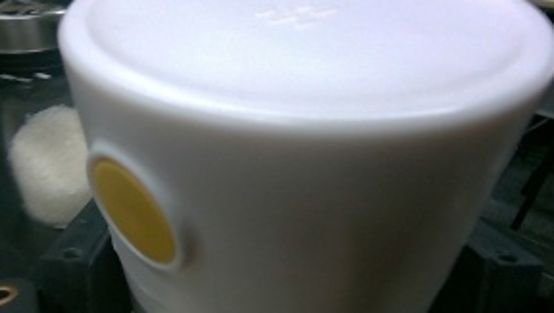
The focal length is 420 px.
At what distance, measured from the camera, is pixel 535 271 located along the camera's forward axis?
0.075 metres

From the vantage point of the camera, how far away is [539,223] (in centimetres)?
169.8

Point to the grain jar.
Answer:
[37,135]

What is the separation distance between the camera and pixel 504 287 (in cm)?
7.5

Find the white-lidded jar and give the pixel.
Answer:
(302, 146)

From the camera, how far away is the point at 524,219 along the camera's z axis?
171.1 cm

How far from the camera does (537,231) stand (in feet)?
5.450
